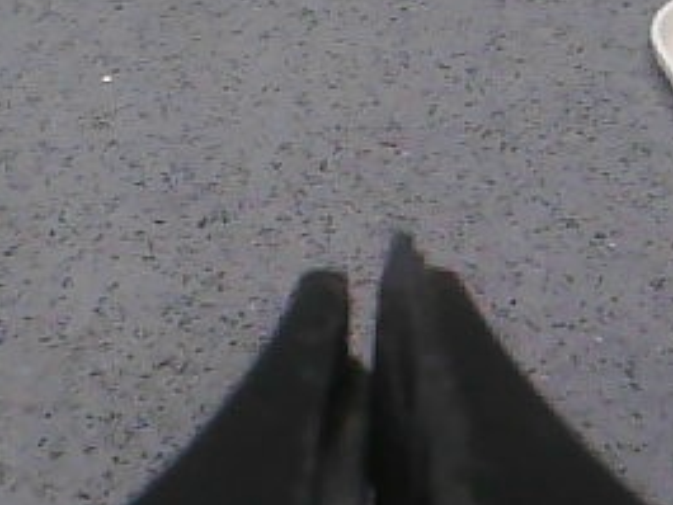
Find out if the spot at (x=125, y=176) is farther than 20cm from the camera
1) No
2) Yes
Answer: 2
